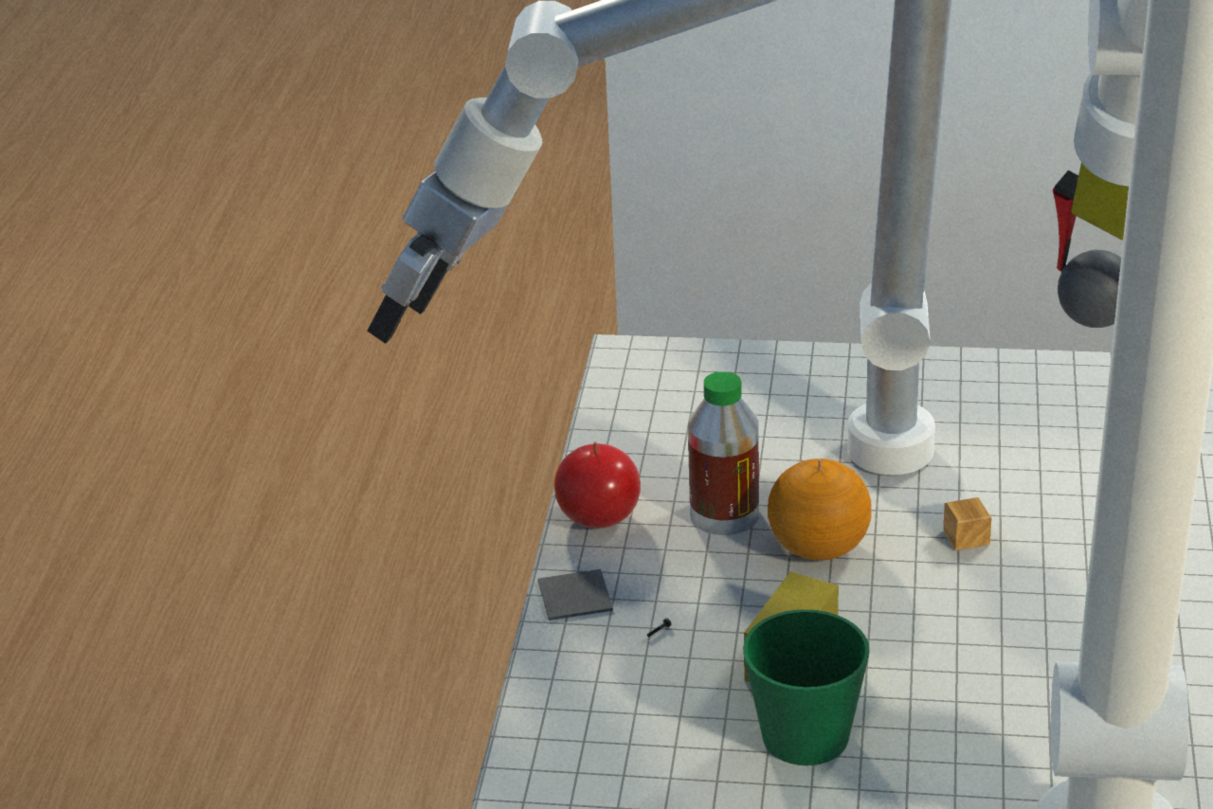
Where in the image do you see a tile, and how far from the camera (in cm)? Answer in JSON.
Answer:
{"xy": [574, 594], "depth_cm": 183.5}

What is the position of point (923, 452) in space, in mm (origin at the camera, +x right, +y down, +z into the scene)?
(264, 40, 1949)

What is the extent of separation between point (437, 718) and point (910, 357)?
49.86 inches

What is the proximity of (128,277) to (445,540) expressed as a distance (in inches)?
38.28

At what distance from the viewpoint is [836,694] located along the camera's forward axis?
63.70 inches

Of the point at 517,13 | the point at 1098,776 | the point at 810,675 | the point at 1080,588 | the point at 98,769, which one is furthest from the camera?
the point at 517,13

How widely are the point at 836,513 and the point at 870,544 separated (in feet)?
0.25

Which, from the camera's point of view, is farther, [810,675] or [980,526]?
[980,526]

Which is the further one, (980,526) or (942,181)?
(942,181)

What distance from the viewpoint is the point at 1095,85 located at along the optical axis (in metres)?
1.53

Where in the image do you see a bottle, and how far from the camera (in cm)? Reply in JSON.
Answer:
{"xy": [723, 458], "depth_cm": 185.5}

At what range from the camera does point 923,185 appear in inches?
71.65

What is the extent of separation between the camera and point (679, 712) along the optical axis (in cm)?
171.8

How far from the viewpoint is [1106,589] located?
141.4 cm

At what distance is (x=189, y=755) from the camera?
2.95 m

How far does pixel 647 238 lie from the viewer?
7.700 ft

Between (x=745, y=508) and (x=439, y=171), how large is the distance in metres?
0.36

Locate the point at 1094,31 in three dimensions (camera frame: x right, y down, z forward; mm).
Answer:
(306, -234, 1470)

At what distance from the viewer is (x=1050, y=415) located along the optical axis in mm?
2021
